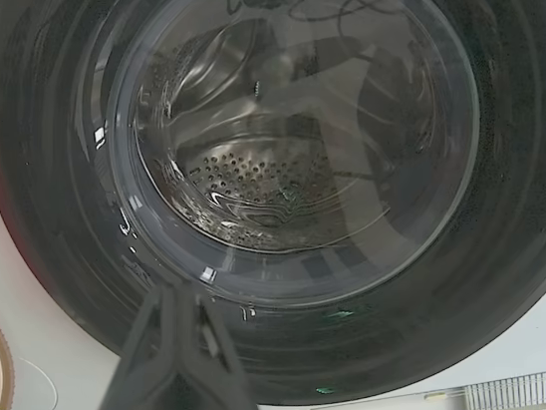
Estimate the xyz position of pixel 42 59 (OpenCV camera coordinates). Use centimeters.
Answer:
(-15.5, -9.9, 30.9)

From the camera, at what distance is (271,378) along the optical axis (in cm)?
41.7

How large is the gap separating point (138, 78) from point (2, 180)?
13.2 cm

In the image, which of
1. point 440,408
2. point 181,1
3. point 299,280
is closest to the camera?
point 181,1

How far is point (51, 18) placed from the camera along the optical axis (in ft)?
0.968

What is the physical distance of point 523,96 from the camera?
35.3 cm

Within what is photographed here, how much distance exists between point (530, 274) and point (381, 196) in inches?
4.66

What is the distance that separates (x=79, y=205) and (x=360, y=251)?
0.232 m

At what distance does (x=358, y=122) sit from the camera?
1.270 ft

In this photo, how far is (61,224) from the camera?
361mm

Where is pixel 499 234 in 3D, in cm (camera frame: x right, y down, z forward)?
(16.3, 2.2, 38.4)

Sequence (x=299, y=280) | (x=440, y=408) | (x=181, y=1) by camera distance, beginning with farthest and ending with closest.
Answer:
(x=440, y=408) → (x=299, y=280) → (x=181, y=1)

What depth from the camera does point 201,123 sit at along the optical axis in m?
0.389

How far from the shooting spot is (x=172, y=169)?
1.335 ft

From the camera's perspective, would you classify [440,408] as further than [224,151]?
Yes

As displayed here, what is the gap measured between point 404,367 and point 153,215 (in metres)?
0.241

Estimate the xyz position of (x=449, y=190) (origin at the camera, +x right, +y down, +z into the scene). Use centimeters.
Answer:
(13.1, -1.1, 39.3)

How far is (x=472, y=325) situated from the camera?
15.78 inches

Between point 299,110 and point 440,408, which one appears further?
point 440,408

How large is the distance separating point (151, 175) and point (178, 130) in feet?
0.155

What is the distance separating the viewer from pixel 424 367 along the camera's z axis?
412mm

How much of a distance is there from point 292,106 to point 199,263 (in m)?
0.159
